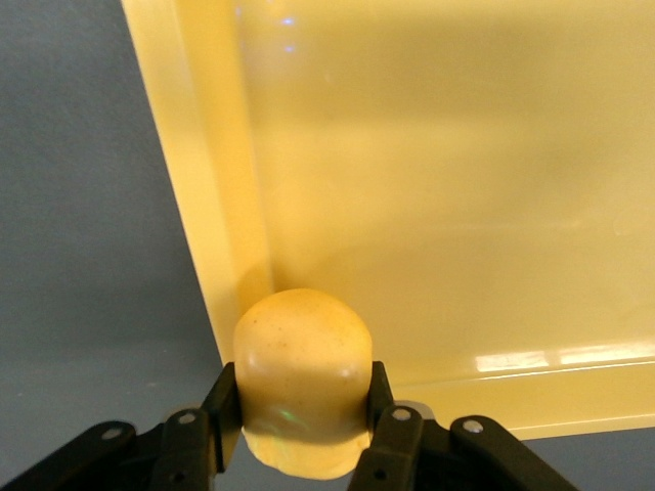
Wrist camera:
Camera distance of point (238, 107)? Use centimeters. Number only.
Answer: 13.8
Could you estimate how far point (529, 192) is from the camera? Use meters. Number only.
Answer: 0.168
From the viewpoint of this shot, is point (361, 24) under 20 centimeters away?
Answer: Yes
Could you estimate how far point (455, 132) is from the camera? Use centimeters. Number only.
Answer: 15.1
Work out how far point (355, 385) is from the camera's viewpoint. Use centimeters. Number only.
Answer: 13.0
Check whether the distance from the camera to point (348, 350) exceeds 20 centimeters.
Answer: No
